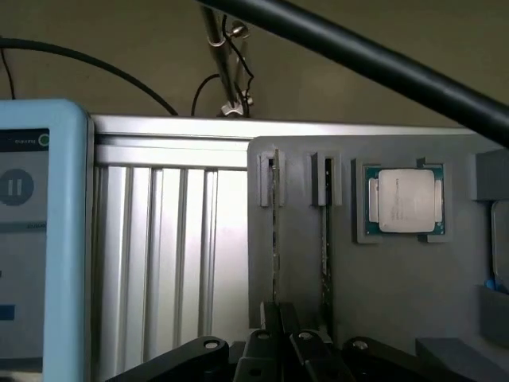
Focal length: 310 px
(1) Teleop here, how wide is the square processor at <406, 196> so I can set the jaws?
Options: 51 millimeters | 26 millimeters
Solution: 51 millimeters
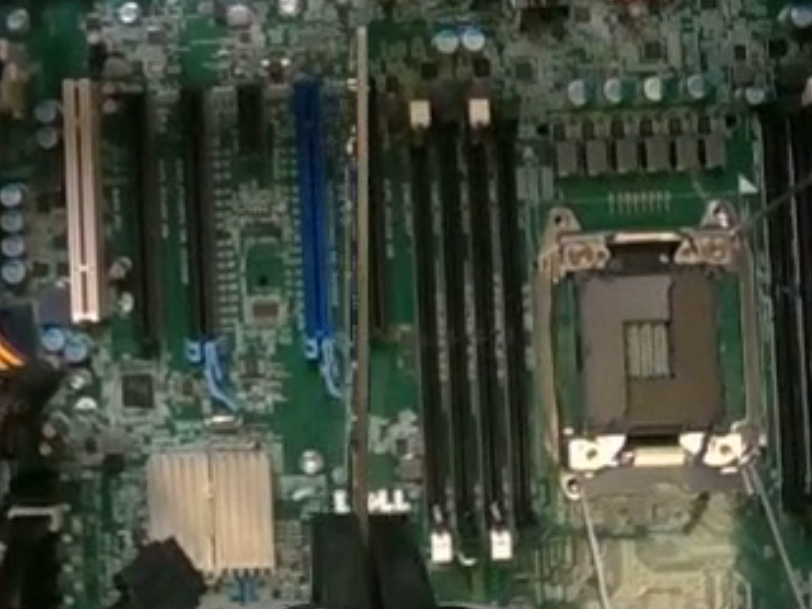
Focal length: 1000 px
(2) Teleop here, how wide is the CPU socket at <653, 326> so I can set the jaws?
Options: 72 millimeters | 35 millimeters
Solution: 72 millimeters
